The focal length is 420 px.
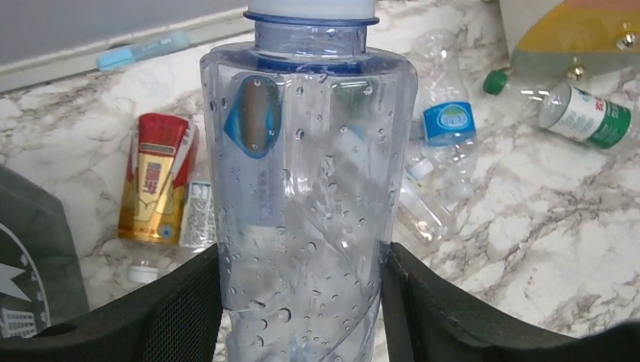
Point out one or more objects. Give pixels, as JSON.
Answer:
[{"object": "clear plastic bottle", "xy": [307, 155]}]

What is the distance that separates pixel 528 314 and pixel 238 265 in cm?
52.9

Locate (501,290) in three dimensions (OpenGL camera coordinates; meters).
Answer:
(0.236, -0.143, -0.533)

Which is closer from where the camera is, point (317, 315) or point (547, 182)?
point (317, 315)

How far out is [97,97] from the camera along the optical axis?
0.519 metres

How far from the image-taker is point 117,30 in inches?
20.90

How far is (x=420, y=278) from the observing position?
104mm

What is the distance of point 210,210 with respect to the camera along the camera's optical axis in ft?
1.451

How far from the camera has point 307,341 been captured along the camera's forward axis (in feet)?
0.402

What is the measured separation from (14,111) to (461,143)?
0.566 metres

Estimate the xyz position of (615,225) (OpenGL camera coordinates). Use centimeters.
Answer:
(41.9, -6.3, -57.8)

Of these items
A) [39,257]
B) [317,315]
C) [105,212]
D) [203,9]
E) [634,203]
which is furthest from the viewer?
[634,203]

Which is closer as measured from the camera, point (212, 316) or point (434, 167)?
point (212, 316)

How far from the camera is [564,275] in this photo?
55.0 cm

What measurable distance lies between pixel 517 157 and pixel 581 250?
0.154 meters

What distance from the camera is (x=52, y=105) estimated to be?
509mm

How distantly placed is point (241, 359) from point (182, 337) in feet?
0.127

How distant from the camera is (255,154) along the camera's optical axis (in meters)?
0.101
